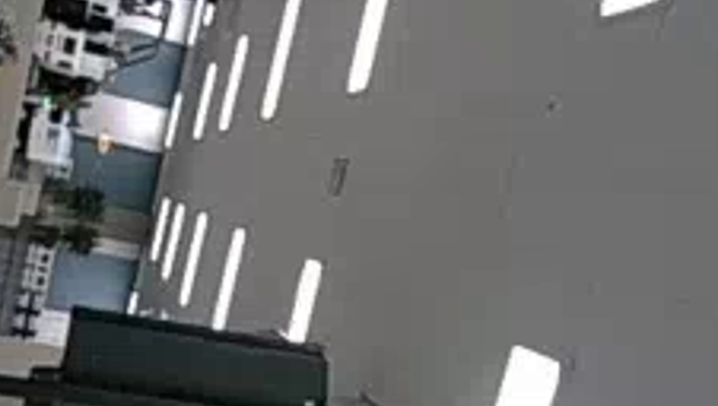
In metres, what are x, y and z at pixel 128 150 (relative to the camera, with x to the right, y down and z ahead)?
(-3.600, -0.826, 10.474)

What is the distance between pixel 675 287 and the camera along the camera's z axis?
76.57 inches

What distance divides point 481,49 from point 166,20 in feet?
26.26

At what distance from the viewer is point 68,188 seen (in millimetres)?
10084

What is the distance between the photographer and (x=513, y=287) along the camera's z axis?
2562mm

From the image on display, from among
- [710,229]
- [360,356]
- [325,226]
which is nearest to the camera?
[710,229]

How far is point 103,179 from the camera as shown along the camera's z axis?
10337mm

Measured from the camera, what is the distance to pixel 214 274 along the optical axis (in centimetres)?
707.6

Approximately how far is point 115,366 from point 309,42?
4.38 meters

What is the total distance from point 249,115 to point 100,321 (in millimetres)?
5583

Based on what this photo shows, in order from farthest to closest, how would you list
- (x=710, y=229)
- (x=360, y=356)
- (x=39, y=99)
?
1. (x=39, y=99)
2. (x=360, y=356)
3. (x=710, y=229)

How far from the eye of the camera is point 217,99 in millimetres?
8699

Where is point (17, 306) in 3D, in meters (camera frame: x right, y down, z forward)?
(-5.261, 1.574, 9.923)

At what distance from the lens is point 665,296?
196.4cm

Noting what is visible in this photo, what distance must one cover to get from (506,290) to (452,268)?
409mm

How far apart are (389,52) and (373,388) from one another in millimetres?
1953

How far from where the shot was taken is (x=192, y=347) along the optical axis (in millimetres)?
1707

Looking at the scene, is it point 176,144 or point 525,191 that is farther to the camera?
point 176,144

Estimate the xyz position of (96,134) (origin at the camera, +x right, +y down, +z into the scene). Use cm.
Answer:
(-403.9, -106.3, 1028.7)

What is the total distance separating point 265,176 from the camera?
19.936ft

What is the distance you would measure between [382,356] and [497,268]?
90.6cm

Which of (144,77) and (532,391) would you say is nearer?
(532,391)

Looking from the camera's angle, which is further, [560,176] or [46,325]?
[46,325]
